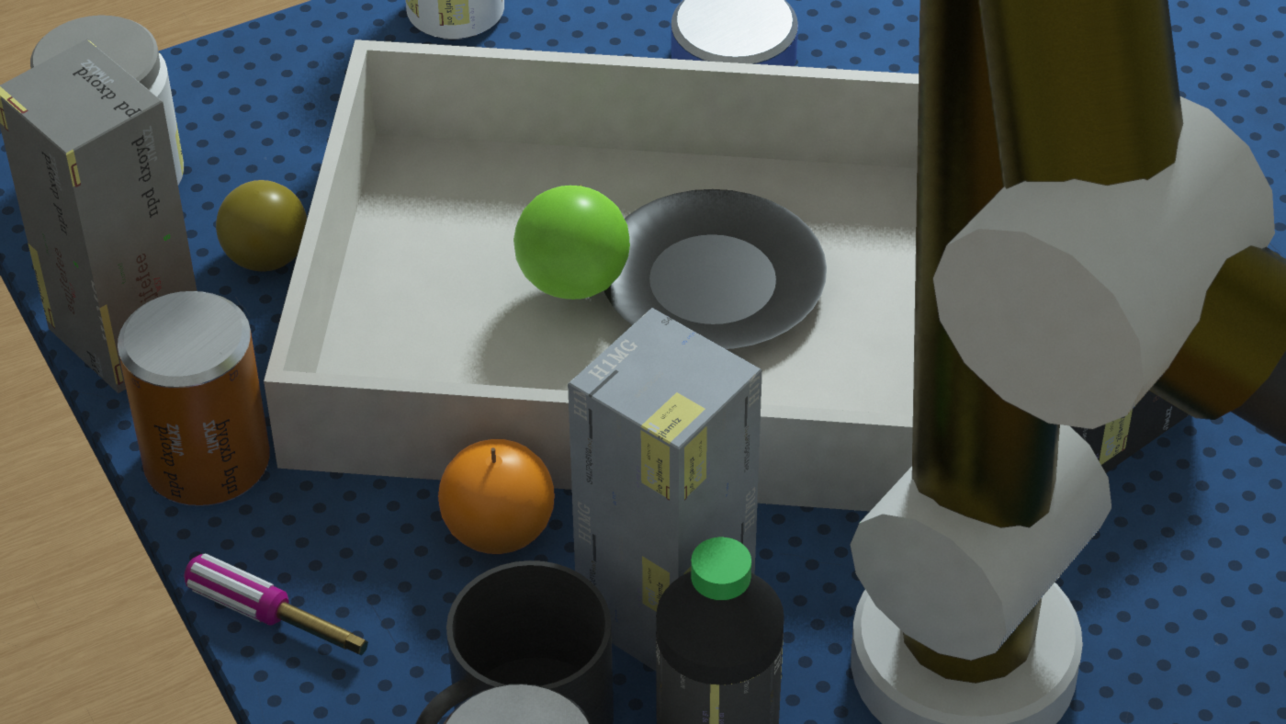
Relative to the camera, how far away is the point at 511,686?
1.346 m

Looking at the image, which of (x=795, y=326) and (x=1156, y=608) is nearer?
(x=1156, y=608)

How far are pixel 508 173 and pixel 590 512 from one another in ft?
1.280

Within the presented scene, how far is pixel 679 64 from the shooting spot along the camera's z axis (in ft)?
5.670

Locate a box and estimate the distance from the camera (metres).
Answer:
(95, 197), 1.531 metres

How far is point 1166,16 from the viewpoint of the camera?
3.429ft

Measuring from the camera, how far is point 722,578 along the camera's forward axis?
1350 millimetres

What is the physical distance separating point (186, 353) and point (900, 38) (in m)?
0.595

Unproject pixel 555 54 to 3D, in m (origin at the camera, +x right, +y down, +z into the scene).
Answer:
(-0.056, -0.196, 1.736)

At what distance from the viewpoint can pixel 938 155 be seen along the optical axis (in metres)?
1.204

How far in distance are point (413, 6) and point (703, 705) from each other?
64.6 cm

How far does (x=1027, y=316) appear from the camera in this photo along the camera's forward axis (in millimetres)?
1042

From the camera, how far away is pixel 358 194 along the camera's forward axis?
1.746m

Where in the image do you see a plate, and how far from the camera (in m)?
[720, 265], 1.700 m

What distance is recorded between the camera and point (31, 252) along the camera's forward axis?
162.6 cm

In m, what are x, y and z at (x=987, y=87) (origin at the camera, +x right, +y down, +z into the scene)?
(0.147, -0.117, 1.159)

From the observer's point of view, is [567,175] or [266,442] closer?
[266,442]

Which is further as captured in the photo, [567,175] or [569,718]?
[567,175]

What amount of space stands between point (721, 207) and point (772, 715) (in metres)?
0.413
